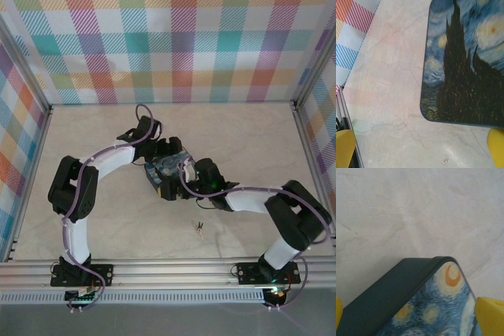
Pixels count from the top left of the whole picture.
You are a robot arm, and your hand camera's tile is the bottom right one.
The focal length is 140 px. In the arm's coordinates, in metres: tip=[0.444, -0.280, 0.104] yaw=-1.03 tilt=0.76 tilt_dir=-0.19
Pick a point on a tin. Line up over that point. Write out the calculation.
Tin: at (437, 308)
Where the gripper would land: (405, 302)
Error right in the picture ≈ 0.030 m
Error up in the picture ≈ -0.010 m
Picture right, in the arm's axes = (cos(yaw), sin(yaw)) = (cos(-1.03), sin(-1.03)) = (0.515, -0.857)
Picture up, in the arm's axes = (-sin(yaw), cos(yaw)) = (0.857, 0.515)
Move = error right × picture right + error up × picture up = 0.030 × (0.515, -0.857) + (-0.010) × (0.857, 0.515) = (0.007, -0.031) m
Target = tip + move = (0.444, -0.280) + (0.007, -0.031) = (0.451, -0.311) m
Distance to move = √(0.007² + (-0.031)²) = 0.032 m
Lined up before the move (within 0.02 m)? 0.032 ≥ 0.02, so no
